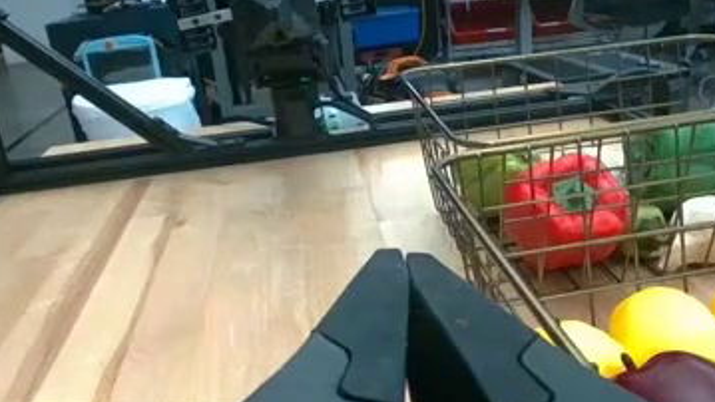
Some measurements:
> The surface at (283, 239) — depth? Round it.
In camera coordinates, the surface at (283, 239) has a depth of 56 centimeters.
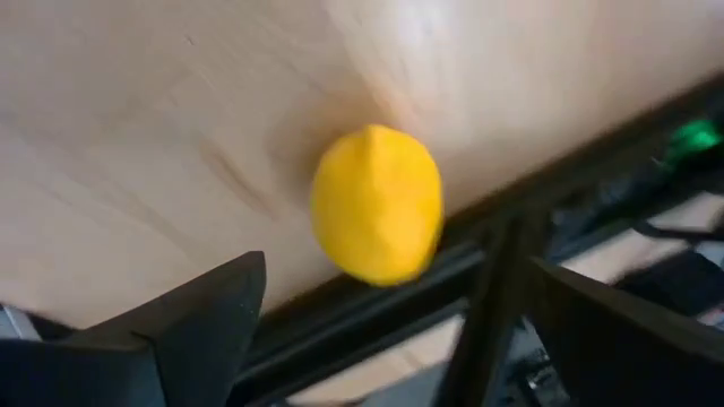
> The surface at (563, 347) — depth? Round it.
In camera coordinates, the surface at (563, 347) has a depth of 9 centimeters.
